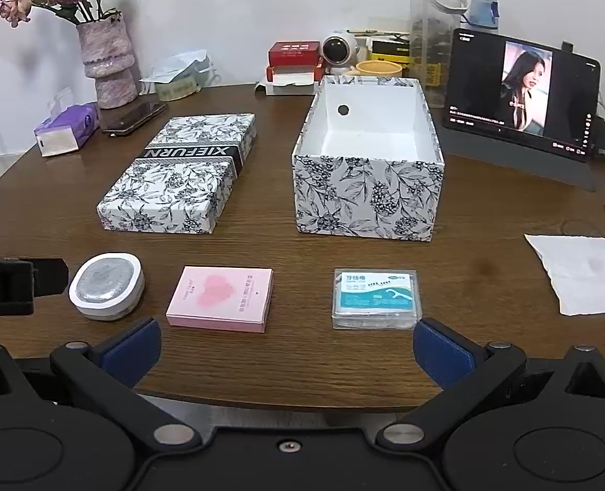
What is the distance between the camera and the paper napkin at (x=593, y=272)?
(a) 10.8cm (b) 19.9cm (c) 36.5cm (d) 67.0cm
(c)
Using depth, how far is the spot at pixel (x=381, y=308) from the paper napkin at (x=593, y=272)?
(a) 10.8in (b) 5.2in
(a)
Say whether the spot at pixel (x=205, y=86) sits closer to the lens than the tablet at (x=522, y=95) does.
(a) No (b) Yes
(a)
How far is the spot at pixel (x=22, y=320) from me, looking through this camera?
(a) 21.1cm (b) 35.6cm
(b)
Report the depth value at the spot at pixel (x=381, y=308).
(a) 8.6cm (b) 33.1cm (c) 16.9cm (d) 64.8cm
(b)
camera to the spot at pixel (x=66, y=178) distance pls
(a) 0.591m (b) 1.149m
(a)
